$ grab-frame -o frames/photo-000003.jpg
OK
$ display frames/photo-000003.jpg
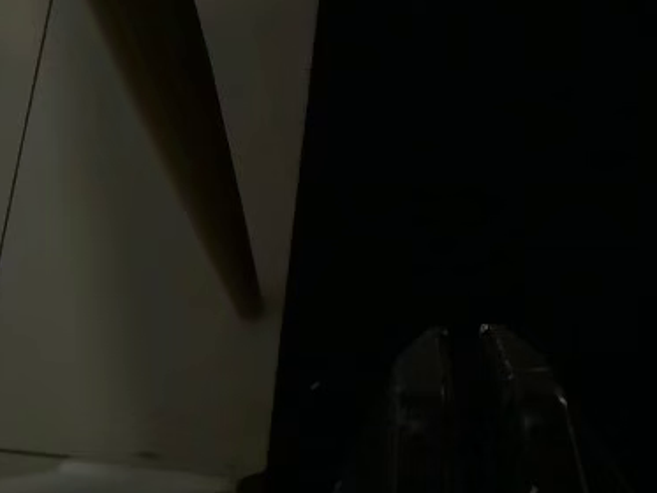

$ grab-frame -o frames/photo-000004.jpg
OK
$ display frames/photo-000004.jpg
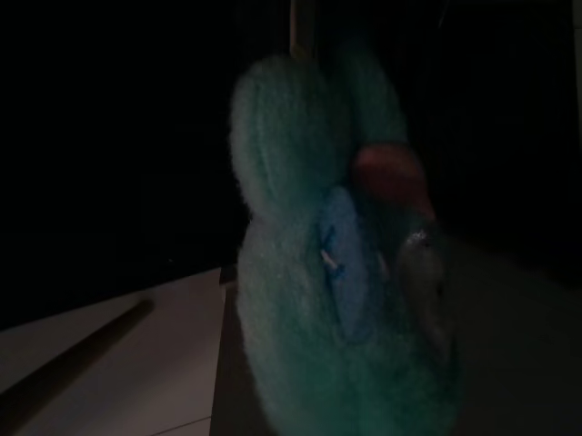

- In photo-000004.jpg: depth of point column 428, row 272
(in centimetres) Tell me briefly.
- 9.1 cm or so.
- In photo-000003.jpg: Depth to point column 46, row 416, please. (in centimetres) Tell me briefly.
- It's 77.2 cm away.
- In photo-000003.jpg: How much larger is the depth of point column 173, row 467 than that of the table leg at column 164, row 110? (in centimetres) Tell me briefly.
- Close to 34.3 cm.
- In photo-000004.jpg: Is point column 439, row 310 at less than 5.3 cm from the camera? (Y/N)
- N
